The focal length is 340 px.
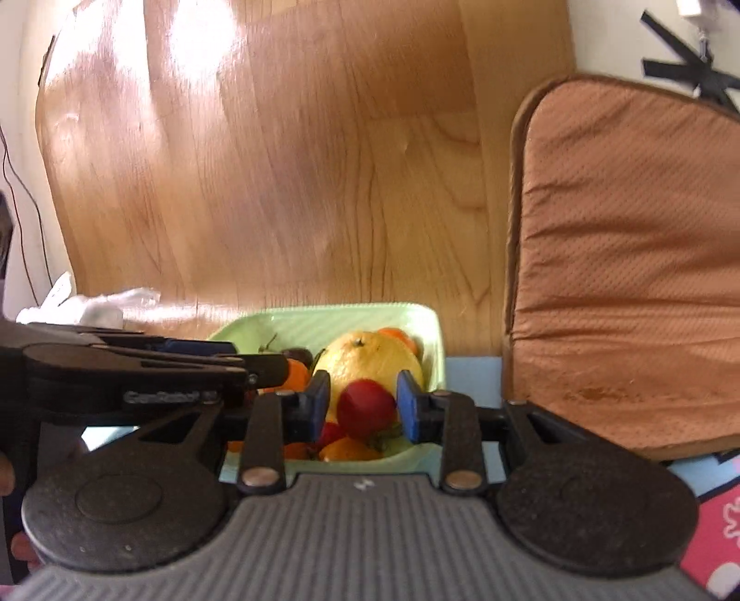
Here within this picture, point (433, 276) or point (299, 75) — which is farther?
point (433, 276)

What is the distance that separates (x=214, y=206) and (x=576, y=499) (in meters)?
0.367

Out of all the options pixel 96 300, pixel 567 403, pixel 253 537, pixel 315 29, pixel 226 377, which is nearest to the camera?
pixel 253 537

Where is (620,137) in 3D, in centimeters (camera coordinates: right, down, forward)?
(20.1, -12.3, 18.9)

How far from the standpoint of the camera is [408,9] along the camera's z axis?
0.632 ft

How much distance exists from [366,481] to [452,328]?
0.272 metres

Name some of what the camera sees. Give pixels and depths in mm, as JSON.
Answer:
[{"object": "plastic bag", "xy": [97, 307], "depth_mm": 335}, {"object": "brown cushion", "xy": [625, 277], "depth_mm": 230}, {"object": "yellow citrus", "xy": [366, 358], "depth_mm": 184}, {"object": "red tomato", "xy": [366, 409], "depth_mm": 146}]

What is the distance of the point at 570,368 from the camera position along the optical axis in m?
0.217

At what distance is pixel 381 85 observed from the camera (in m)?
0.233

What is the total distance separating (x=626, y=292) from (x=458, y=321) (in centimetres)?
16.1

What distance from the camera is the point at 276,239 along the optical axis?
332 millimetres

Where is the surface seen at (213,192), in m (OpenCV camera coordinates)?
(-0.151, -0.107, 0.321)

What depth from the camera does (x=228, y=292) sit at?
381 millimetres

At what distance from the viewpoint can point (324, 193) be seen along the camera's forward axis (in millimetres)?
296

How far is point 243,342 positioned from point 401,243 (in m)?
0.162

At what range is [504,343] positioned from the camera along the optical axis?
0.280m

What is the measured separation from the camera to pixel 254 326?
0.292 m

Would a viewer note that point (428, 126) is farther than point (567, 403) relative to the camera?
Yes
